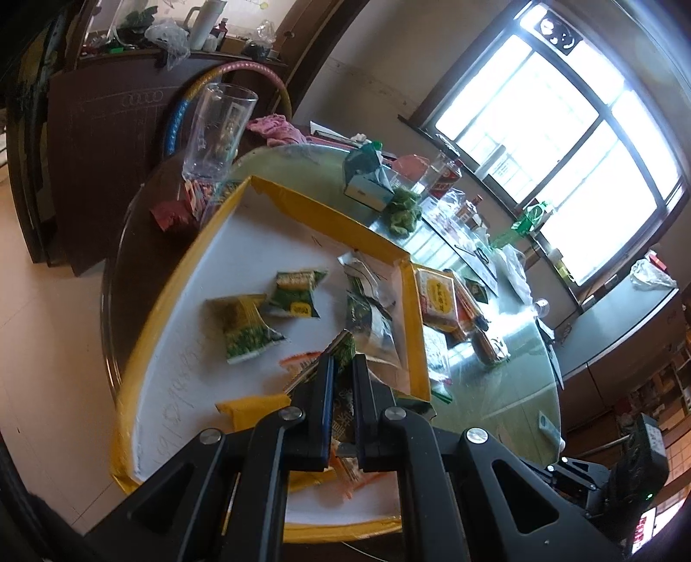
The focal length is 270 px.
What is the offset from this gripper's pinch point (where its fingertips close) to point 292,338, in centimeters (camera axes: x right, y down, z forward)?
(-4.3, 0.6, 9.7)

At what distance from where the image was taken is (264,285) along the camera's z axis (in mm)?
244

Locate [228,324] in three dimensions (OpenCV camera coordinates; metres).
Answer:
(-0.087, 0.025, 0.190)

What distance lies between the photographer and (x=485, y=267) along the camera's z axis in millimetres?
689

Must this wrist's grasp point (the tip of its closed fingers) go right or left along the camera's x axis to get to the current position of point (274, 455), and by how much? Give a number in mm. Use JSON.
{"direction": "left", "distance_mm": 18}

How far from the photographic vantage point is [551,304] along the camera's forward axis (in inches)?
59.04

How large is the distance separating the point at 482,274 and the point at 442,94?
137.4 cm

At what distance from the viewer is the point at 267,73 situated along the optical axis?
98.0cm

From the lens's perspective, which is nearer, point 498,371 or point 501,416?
point 501,416

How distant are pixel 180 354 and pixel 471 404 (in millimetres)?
397

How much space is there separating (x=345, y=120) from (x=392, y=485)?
6.392ft

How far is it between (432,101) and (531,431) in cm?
176.3

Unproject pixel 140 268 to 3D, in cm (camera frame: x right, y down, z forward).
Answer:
(-20.1, -2.4, 20.8)

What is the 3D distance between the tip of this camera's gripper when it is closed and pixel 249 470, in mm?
82

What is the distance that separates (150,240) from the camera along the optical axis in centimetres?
23.1

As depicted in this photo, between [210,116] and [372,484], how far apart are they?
0.446 metres

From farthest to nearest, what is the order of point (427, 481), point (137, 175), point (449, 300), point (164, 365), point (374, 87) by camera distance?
1. point (374, 87)
2. point (137, 175)
3. point (449, 300)
4. point (164, 365)
5. point (427, 481)

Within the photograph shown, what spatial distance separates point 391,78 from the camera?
1.315m

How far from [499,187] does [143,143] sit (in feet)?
6.481

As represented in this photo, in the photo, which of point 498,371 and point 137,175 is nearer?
point 498,371

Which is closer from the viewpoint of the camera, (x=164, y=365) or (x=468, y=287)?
(x=164, y=365)

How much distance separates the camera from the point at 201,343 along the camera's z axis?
0.180 metres

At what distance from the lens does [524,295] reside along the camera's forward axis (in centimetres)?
69.7

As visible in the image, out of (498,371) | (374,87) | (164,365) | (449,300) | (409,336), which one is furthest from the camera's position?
(374,87)

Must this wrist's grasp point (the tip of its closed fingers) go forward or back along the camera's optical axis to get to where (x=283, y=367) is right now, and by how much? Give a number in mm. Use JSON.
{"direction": "forward", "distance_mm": 65}

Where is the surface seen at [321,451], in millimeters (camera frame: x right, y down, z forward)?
(-6, 45, 65)

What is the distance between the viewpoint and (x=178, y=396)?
0.487 ft
